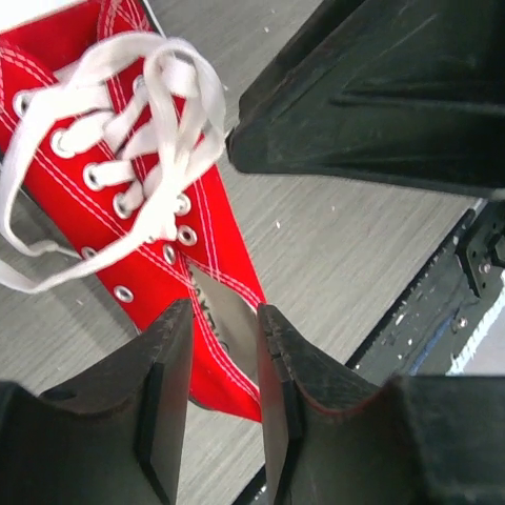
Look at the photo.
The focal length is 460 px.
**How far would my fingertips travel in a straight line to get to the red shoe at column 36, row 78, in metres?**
Roughly 0.100 metres.

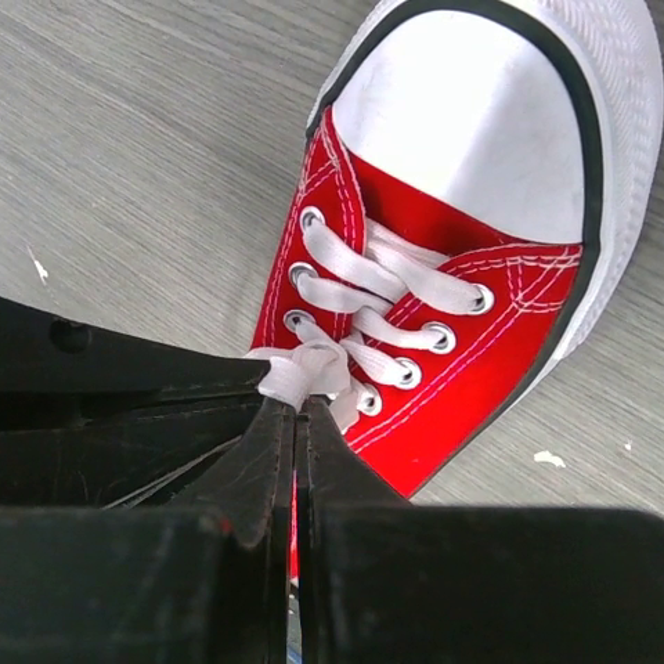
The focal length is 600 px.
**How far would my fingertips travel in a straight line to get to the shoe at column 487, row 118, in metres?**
Roughly 0.078 metres.

